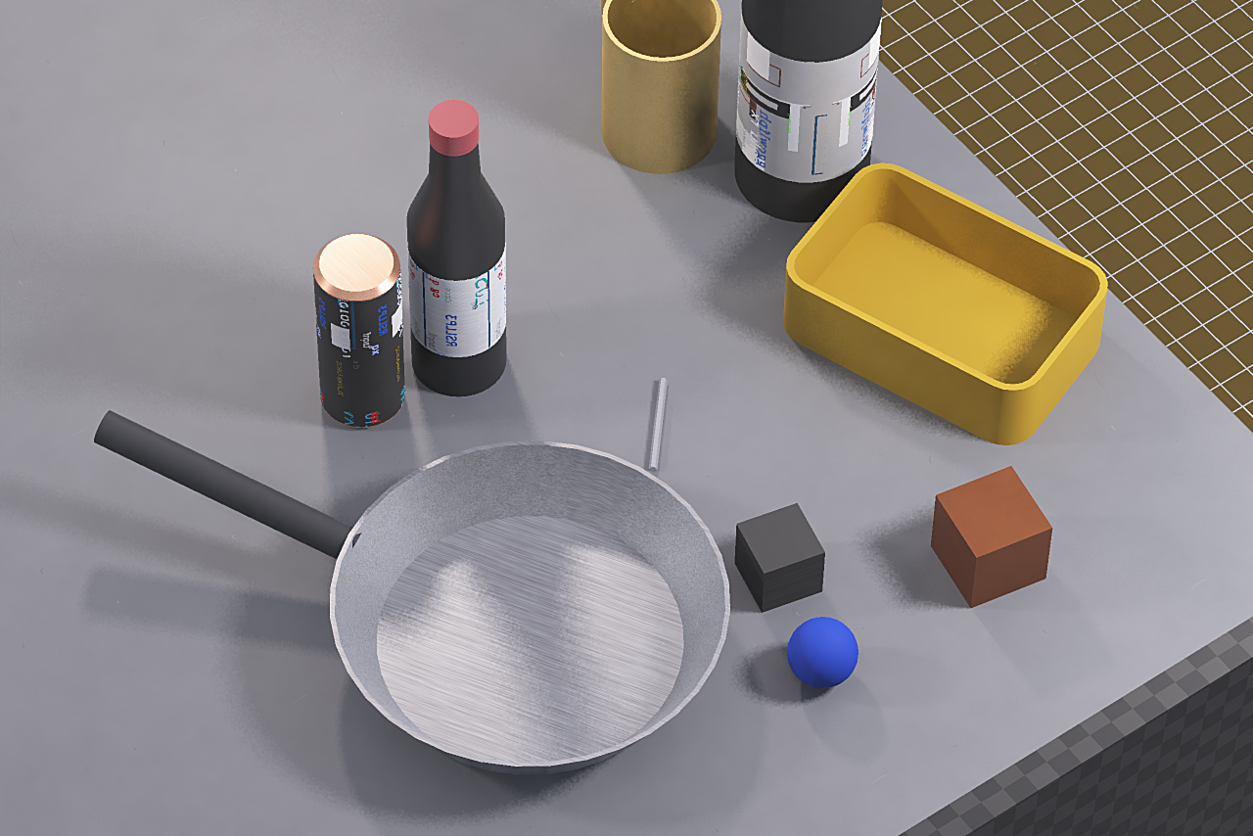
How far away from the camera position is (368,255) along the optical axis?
3080mm

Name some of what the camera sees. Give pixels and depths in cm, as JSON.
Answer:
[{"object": "bottle", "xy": [456, 262], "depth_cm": 308.0}, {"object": "block", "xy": [991, 536], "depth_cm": 305.8}]

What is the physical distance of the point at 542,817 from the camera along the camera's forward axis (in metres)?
2.99

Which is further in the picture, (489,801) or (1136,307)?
(1136,307)

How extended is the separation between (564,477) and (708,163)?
29.4 cm

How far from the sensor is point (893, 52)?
439.0 cm

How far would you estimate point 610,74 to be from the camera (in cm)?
325.1

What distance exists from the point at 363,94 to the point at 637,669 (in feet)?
1.63

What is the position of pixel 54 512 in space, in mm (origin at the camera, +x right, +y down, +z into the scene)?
(-353, 58, 3126)

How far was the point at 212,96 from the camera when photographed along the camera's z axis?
3336mm

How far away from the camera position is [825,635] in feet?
9.92

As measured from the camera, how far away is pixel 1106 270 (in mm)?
4243

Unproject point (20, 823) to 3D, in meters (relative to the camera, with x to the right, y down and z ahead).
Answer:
(-0.357, 0.239, 2.986)

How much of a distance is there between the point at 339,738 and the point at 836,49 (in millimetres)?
531

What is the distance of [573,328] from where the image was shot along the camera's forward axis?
126.76 inches

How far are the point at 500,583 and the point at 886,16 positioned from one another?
143.2 cm

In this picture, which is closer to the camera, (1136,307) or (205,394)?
(205,394)
